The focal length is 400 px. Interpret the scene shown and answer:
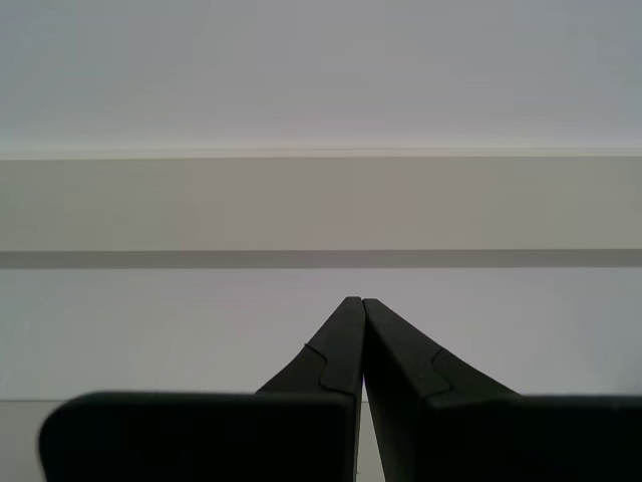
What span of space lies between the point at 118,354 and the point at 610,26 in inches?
21.67

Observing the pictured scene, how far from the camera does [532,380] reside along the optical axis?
419mm

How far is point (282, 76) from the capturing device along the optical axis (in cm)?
33.8

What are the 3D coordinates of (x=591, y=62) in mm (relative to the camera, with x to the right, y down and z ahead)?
(227, -147, 326)

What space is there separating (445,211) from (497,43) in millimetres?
145

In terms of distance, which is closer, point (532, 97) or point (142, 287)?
point (532, 97)

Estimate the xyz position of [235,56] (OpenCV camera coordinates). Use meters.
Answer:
(-0.073, -0.155, 0.335)

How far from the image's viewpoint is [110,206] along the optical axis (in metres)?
0.37

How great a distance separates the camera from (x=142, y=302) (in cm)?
40.2

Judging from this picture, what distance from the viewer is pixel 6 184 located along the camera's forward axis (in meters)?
0.37

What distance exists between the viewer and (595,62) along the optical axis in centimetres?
32.6

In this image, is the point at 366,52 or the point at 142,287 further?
the point at 142,287

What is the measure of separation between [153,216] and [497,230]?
1.052ft

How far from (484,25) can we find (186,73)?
0.25m

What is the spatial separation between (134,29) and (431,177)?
0.28 m

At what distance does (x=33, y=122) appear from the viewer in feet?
1.18

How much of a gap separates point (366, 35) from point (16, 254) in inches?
15.60

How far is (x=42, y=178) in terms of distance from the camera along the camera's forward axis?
0.37 meters

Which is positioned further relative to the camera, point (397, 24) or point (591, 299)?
point (591, 299)

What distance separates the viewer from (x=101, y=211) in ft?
1.23

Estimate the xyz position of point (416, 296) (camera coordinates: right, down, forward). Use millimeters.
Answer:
(95, 57, 389)
